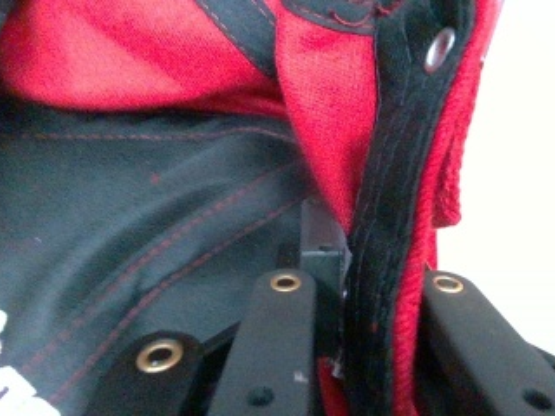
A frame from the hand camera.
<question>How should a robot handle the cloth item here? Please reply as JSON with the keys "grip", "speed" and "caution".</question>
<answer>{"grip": "gentle but firm, on a thick folded edge", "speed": "slow", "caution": "avoid snagging the stitching or loose threads"}</answer>
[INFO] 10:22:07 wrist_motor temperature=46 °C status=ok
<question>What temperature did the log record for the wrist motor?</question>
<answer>The log recorded a wrist motor temperature of 46 °C.</answer>
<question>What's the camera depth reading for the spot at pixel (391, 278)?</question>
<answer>0.068m</answer>
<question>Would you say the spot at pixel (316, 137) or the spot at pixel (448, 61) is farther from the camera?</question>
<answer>the spot at pixel (316, 137)</answer>
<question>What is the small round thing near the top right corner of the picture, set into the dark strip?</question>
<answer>It's a shiny, silvery metal snap or stud.</answer>
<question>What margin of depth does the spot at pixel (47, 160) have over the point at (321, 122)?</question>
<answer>0.031m</answer>
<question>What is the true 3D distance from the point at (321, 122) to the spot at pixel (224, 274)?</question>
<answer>0.050m</answer>
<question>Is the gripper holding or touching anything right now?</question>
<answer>Yes, a red and dark fabric edge runs between its black fingers, and they seem to be gripping or touching it.</answer>
